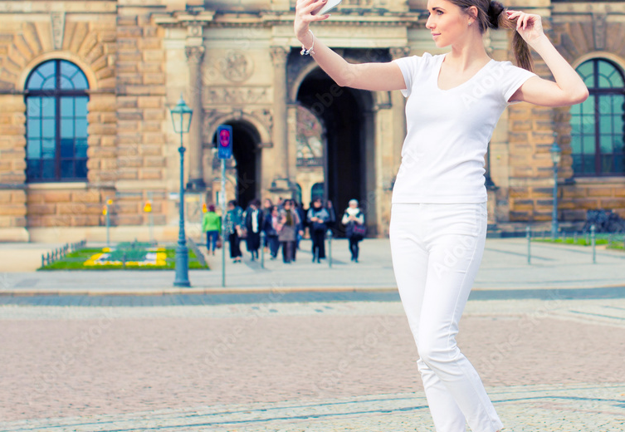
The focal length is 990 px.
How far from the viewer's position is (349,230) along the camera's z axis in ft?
79.6

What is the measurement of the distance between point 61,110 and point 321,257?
16259 millimetres

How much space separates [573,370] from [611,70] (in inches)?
1347

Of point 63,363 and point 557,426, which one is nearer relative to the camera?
point 557,426

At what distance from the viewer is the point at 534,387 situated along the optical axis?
7076mm

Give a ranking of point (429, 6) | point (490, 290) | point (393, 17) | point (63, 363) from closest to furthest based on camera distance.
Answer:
point (429, 6) → point (63, 363) → point (490, 290) → point (393, 17)

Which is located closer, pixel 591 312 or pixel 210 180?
pixel 591 312

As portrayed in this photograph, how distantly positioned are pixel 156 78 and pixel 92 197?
5.01 meters

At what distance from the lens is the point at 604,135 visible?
1592 inches

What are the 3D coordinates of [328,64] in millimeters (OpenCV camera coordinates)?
(62, -603, 3968)

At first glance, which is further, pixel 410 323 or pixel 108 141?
pixel 108 141

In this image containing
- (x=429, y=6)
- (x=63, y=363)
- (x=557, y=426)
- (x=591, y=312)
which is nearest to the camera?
(x=429, y=6)

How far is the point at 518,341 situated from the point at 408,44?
1090 inches

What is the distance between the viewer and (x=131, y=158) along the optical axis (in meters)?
35.8

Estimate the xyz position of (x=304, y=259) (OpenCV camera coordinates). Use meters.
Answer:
(-0.22, 1.14, 26.01)

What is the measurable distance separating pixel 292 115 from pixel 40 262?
50.9ft

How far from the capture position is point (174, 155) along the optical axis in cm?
3593

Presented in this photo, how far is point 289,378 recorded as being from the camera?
7.64 metres

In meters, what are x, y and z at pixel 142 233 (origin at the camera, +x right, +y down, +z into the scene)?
(-6.10, 0.61, 35.45)

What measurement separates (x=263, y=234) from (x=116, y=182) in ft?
35.6

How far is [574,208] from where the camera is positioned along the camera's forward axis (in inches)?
1558

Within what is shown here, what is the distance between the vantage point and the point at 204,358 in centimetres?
884

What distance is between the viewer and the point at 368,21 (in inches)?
1394
